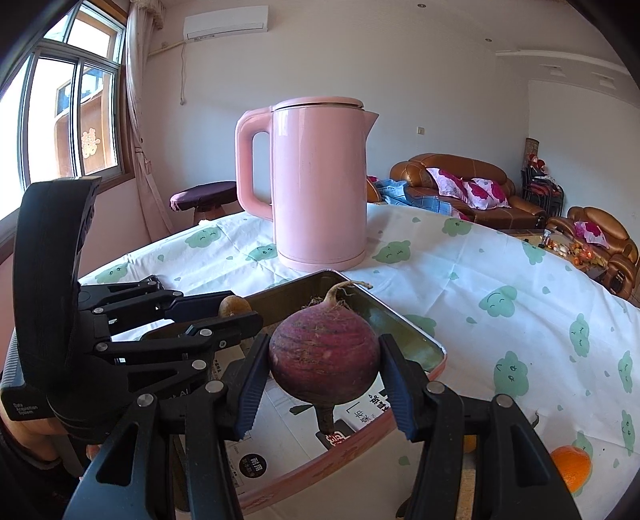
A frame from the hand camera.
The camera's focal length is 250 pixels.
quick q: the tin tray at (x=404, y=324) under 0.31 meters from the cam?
yes
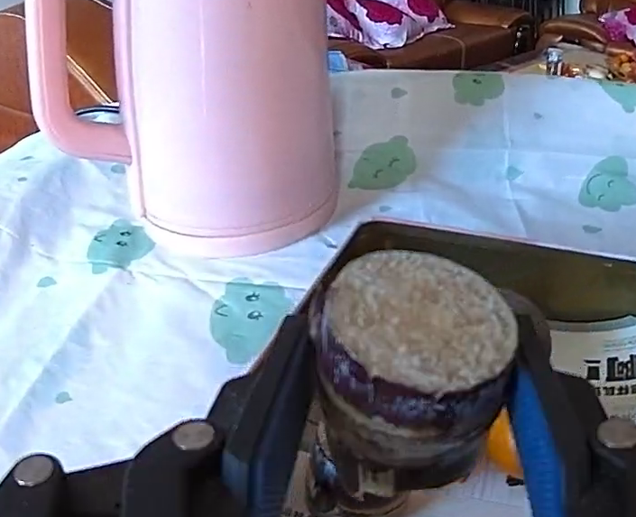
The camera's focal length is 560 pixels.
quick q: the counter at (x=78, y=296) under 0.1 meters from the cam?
no
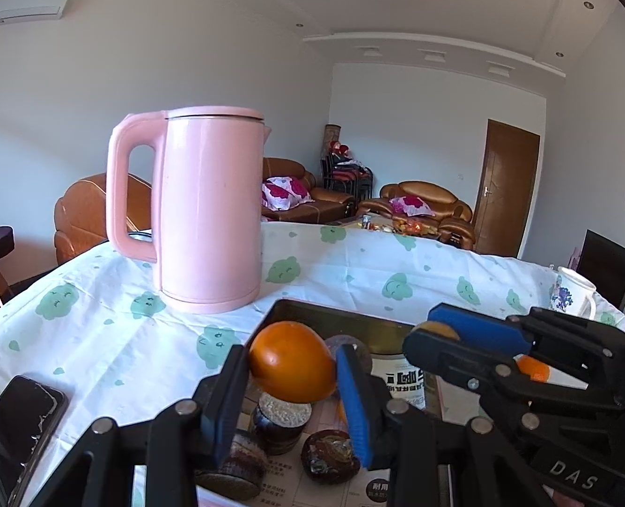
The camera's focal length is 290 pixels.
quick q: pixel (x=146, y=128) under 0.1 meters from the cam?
no
